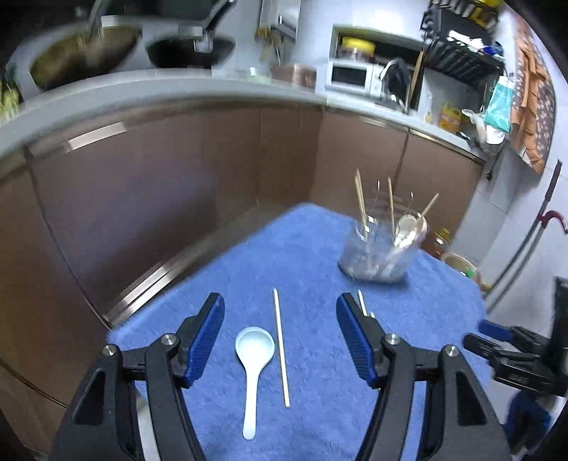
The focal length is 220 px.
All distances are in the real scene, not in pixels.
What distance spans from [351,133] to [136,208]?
1.00 m

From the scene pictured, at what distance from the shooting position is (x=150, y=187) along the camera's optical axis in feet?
1.08

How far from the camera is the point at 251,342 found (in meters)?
0.26

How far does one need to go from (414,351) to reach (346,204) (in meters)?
1.18

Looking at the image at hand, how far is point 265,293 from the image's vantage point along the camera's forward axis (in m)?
0.35

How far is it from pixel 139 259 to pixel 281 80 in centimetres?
135.6

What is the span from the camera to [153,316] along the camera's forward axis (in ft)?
0.91

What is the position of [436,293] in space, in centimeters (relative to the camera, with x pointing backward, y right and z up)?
(-37.4, 33.8, -11.8)

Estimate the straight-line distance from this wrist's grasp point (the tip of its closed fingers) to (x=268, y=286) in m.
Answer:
0.24

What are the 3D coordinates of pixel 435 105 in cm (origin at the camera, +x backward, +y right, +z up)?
(-98.0, 103.8, 90.0)

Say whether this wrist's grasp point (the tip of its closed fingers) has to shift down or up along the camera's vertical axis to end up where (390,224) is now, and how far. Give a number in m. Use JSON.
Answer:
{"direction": "up", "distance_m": 0.061}

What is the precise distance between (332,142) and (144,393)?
1180mm

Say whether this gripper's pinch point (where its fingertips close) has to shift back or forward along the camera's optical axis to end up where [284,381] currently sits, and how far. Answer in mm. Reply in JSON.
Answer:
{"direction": "forward", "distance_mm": 100}

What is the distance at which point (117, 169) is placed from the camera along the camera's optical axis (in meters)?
0.25

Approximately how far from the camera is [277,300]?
0.34 meters

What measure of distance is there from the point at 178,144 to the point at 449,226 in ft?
4.09

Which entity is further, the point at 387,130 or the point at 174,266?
the point at 387,130

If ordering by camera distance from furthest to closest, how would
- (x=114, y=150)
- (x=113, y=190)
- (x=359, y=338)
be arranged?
(x=113, y=190) > (x=114, y=150) > (x=359, y=338)

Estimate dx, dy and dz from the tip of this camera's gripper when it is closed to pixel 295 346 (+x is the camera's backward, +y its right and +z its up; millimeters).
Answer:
(-147, 20, -116)

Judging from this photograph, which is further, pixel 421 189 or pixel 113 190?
pixel 421 189

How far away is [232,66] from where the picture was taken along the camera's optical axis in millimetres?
942

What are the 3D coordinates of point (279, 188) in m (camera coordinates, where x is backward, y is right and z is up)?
(-0.837, -0.009, 0.196)

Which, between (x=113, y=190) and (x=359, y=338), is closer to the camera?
(x=359, y=338)

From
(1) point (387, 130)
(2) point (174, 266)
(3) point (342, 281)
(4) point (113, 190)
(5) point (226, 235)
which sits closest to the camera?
(4) point (113, 190)

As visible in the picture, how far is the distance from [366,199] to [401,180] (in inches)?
8.81

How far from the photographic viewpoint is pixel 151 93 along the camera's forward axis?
0.24 meters

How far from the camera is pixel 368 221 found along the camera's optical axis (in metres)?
0.34
